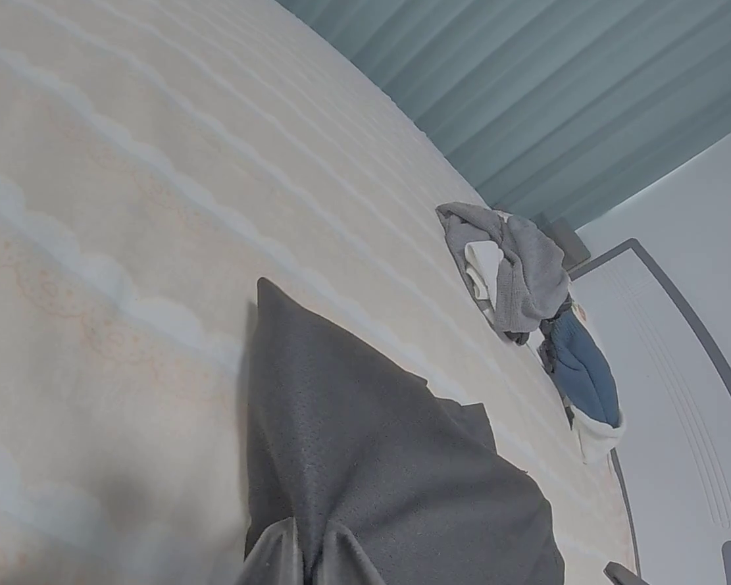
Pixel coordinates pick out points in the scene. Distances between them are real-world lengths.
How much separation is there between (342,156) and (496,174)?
4.653 ft

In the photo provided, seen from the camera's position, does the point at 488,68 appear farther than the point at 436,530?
Yes

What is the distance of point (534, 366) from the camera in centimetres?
53.7

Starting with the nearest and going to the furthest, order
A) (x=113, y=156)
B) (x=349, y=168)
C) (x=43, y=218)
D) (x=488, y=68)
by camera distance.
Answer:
(x=43, y=218), (x=113, y=156), (x=349, y=168), (x=488, y=68)

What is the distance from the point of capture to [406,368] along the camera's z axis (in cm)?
21.9

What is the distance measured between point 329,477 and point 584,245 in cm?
178.6

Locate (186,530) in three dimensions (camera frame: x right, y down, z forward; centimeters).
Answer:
(-5.2, 7.0, 7.6)

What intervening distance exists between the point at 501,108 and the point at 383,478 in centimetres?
160.5

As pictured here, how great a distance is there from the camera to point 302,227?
21.8 cm

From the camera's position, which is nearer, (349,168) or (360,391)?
(360,391)

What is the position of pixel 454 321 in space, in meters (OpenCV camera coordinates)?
(0.087, 0.026, 0.332)

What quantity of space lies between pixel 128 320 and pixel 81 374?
1.05 inches

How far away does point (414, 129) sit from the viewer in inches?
40.21

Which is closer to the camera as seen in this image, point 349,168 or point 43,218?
point 43,218

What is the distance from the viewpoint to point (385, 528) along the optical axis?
4.74 inches

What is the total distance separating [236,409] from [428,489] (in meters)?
0.10

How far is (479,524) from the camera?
0.563ft

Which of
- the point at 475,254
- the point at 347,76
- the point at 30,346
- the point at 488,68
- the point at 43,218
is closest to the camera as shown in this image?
the point at 30,346

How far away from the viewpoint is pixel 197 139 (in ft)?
0.62

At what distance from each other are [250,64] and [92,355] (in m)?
0.37

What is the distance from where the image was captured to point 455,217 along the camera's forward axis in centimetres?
52.8

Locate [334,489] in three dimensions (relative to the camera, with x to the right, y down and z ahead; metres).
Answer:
(-0.009, 0.068, 0.106)

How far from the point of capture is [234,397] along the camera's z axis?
11.6cm
